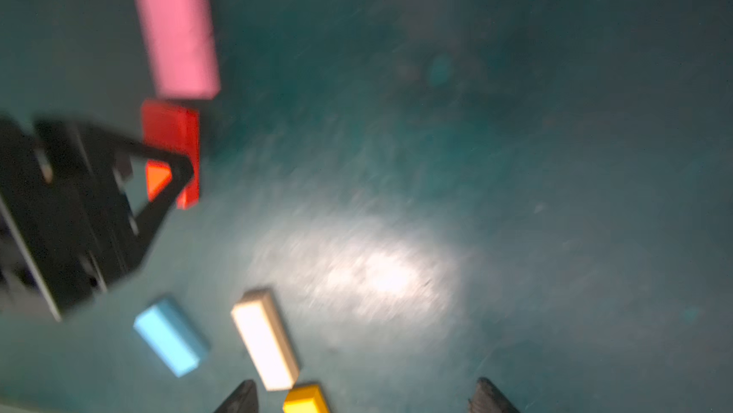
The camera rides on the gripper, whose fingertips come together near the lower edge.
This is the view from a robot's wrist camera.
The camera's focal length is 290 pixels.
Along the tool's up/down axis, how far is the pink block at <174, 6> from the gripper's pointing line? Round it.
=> up by 0.12 metres
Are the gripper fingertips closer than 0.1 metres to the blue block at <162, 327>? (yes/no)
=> no
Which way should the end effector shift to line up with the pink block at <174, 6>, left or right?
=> left
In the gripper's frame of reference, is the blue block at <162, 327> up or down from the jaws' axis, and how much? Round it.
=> down by 0.08 metres
